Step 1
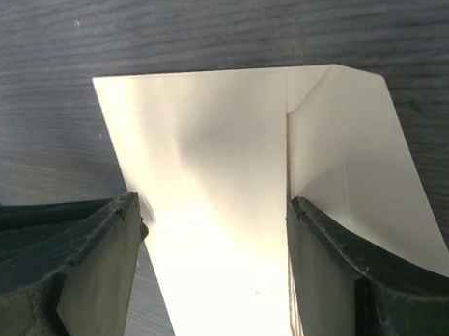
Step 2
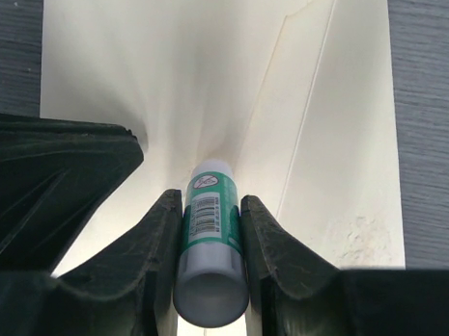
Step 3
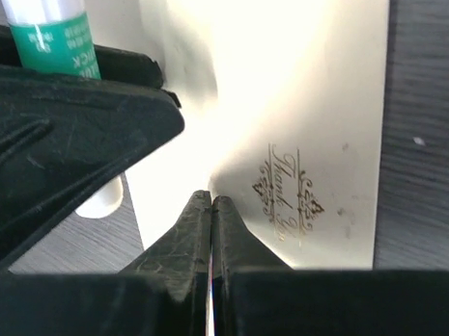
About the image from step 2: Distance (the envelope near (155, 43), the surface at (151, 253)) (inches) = 4
